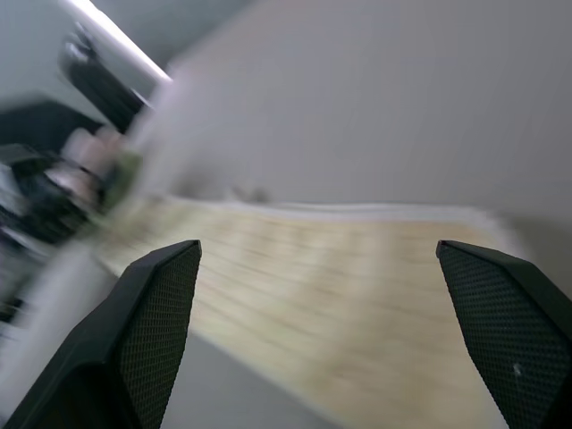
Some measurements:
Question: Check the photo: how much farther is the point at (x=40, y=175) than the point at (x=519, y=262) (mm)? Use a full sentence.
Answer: The point at (x=40, y=175) sits deeper in the scene than the point at (x=519, y=262), by 286 millimetres.

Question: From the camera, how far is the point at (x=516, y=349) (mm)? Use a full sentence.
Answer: In camera coordinates, the point at (x=516, y=349) has a depth of 68 millimetres.

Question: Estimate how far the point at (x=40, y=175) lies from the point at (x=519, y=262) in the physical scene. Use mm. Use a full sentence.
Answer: The segment joining the point at (x=519, y=262) and the point at (x=40, y=175) has a length of 417 millimetres.

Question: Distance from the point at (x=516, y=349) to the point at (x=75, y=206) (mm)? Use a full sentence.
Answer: The straight-line distance between the point at (x=75, y=206) and the point at (x=516, y=349) is 398 millimetres.

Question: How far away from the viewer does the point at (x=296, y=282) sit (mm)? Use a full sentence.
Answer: The camera sees the point at (x=296, y=282) at a depth of 214 millimetres.

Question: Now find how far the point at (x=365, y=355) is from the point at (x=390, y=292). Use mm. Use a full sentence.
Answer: distance from the point at (x=390, y=292) to the point at (x=365, y=355) is roughly 32 millimetres

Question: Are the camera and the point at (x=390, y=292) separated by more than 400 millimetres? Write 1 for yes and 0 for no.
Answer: 0

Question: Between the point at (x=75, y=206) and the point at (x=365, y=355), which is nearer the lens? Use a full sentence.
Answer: Of the two, the point at (x=365, y=355) and the point at (x=75, y=206), the one nearest the camera is the point at (x=365, y=355).

